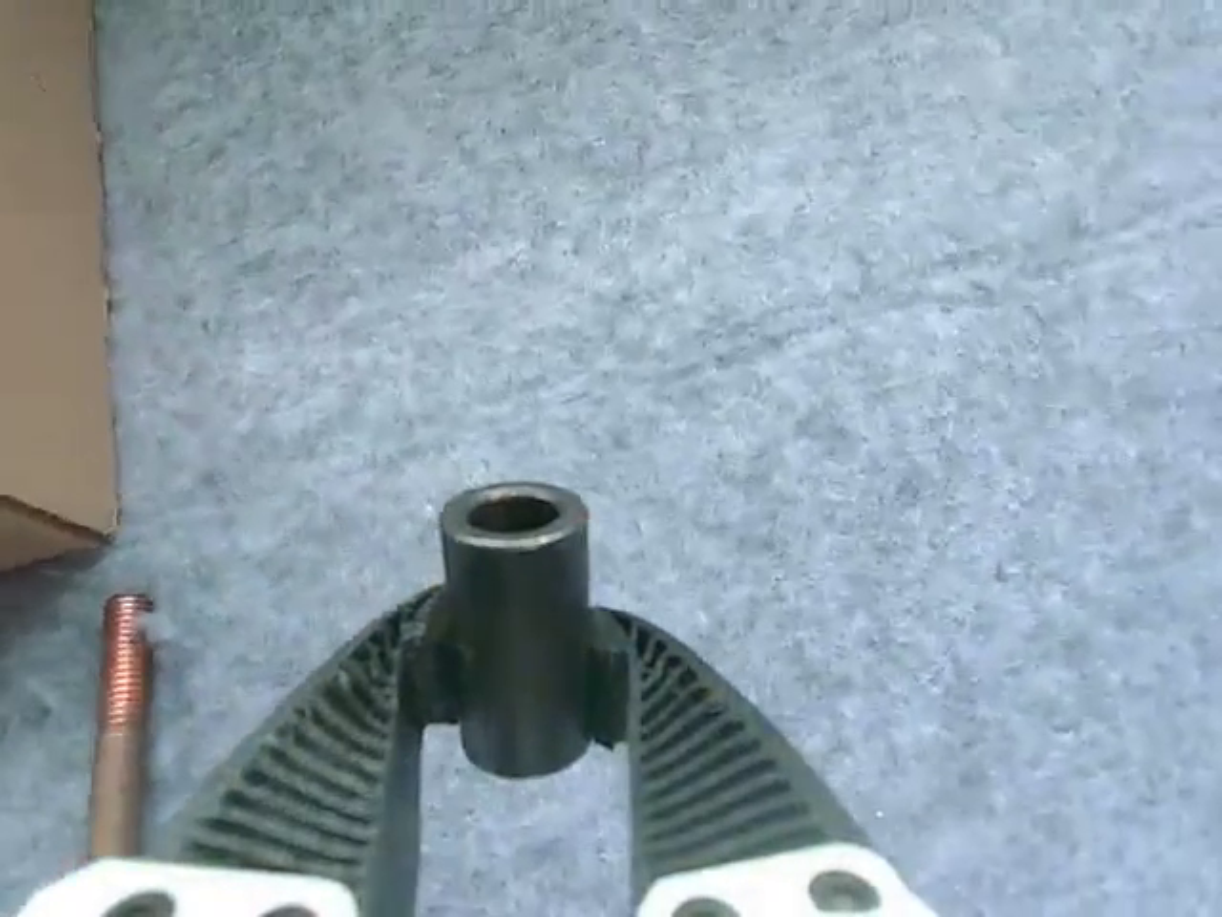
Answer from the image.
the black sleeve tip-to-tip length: 3.8 centimeters.
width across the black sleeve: 2.1 centimeters.
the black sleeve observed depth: 10.6 centimeters.
